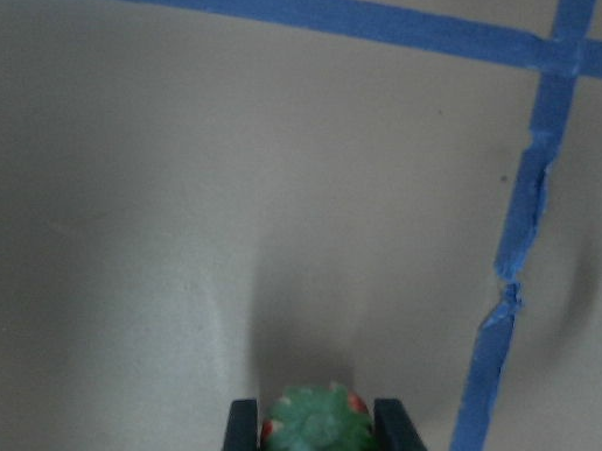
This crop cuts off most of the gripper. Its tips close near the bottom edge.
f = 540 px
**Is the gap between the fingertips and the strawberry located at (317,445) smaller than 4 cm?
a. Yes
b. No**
a. Yes

